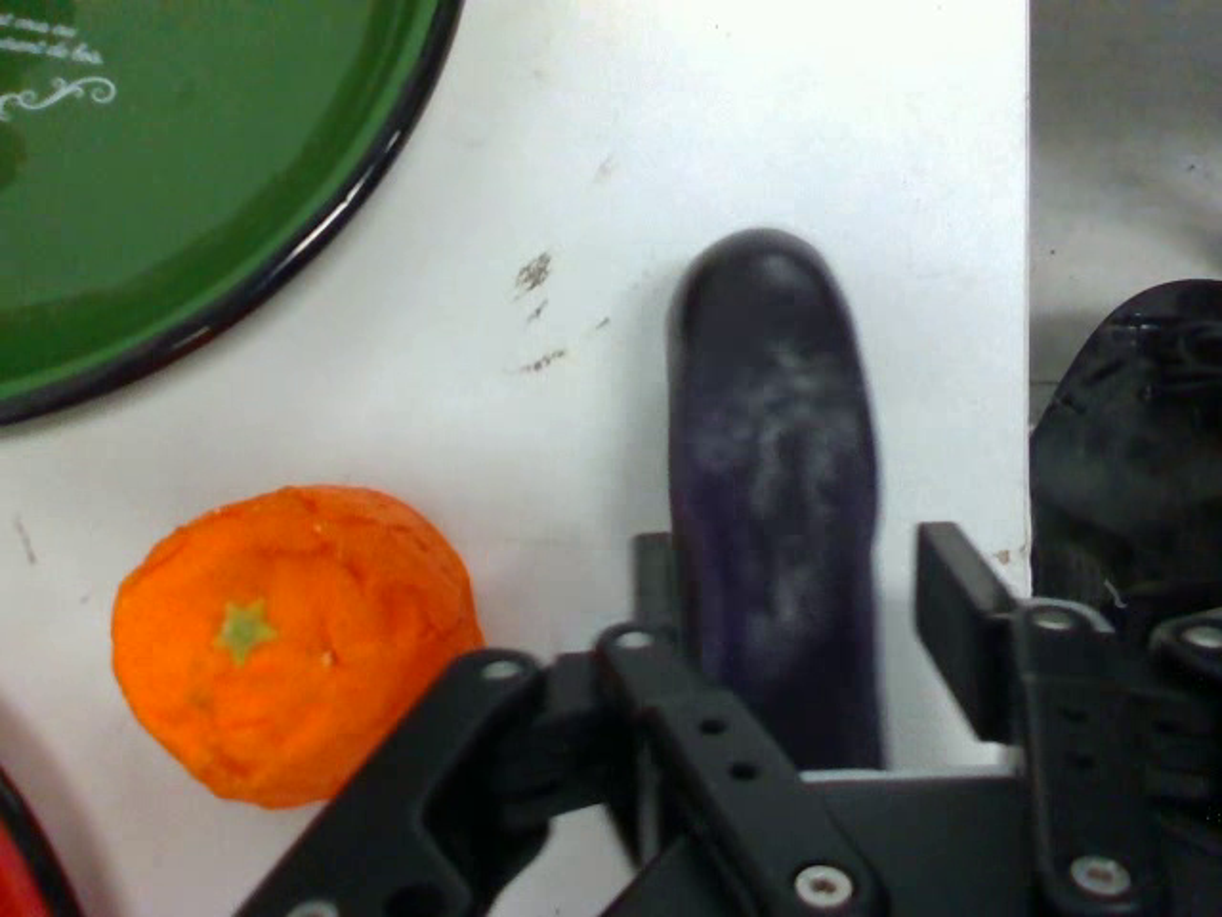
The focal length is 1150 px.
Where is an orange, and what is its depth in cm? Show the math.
Pixel: (287, 640)
Opposite edges: (165, 750), (408, 504)
Size in the image = √((408 − 165)² + (750 − 504)²) = 346 px
Real size ≈ 6.1 cm
Distance = focal length × real size ÷ size in the image = 1150 × 6.1 ÷ 346 = 20.3 cm
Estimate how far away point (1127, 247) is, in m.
0.780
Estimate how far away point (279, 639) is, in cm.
18.8
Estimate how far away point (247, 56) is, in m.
0.266
